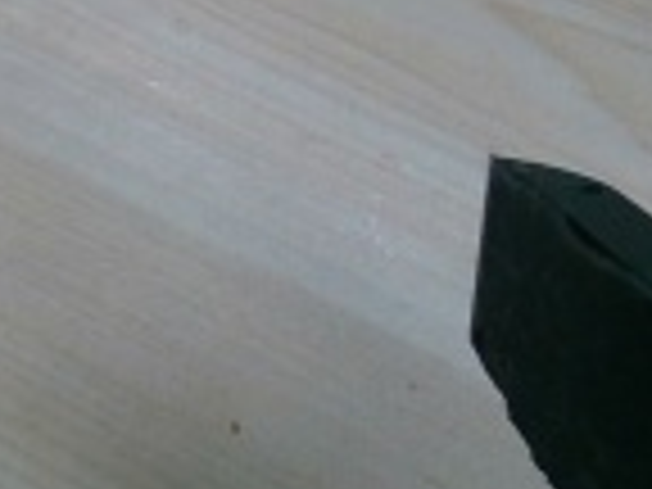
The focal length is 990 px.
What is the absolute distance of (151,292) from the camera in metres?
0.157

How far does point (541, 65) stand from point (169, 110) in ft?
0.227

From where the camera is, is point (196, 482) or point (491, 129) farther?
point (491, 129)

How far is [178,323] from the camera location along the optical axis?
0.512 ft

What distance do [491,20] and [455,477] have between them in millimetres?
86

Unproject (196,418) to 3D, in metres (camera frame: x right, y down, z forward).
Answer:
(-0.020, 0.026, 0.151)

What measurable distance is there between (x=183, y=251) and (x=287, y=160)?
0.025m

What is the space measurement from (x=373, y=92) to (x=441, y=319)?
4.3cm

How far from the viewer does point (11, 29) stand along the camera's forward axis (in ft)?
0.568

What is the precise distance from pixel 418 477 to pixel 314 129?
6.1 centimetres

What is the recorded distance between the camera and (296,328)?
0.159 m

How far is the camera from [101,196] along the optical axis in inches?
6.40

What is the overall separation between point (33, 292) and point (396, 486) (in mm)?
63

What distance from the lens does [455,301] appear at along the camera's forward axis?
0.166 metres

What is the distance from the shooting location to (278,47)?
0.594ft

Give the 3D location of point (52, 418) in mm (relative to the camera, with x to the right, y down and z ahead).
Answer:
(-41, 26, 146)

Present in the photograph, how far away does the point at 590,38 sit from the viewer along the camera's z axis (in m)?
0.193

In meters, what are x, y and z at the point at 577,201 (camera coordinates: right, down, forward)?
(0.022, -0.004, 0.094)

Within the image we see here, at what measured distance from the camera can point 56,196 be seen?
0.161 m

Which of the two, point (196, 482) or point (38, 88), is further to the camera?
point (38, 88)
